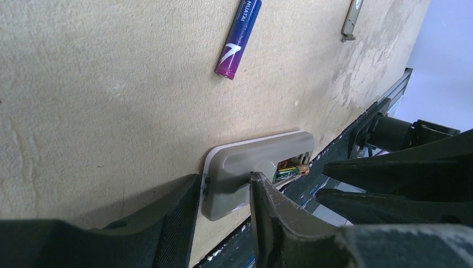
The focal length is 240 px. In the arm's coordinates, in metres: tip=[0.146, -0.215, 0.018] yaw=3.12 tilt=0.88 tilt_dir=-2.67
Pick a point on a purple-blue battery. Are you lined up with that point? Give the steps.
Purple-blue battery: pixel (239, 39)
Where the gripper would land if lowered straight down: (227, 175)
Error right in the image ~ 0.012 m
Error up in the image ~ 0.077 m
Image right, in the arm's axes = (cos(yaw), sin(yaw)) = (cos(3.12), sin(3.12)) = (-1.000, 0.022)
Image up, in the arm's axes = (-sin(yaw), cos(yaw)) = (-0.022, -1.000)
Move = error right * image right + error up * image up = 0.012 * (-1.000, 0.022) + 0.077 * (-0.022, -1.000) = (-0.014, -0.077) m
New position = tip + move = (0.146, -0.215) + (-0.014, -0.077) = (0.132, -0.292) m
Distance to move = sqrt((-0.014)**2 + (-0.077)**2) = 0.078 m
Lined up (within 0.02 m)? 0.078 >= 0.02, so no
